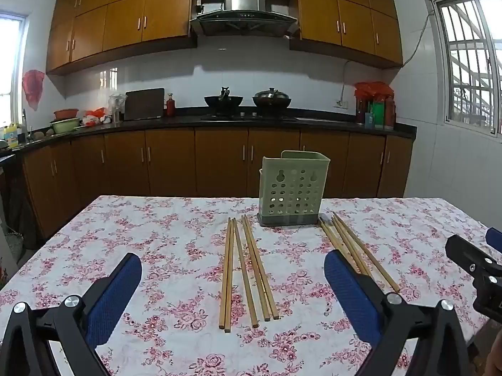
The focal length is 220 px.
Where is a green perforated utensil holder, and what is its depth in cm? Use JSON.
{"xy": [291, 189], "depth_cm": 41.7}
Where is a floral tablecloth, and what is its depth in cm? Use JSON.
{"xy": [170, 244], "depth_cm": 37.8}
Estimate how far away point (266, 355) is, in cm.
18.4
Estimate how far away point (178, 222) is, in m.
0.452
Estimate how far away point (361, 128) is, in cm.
150.1
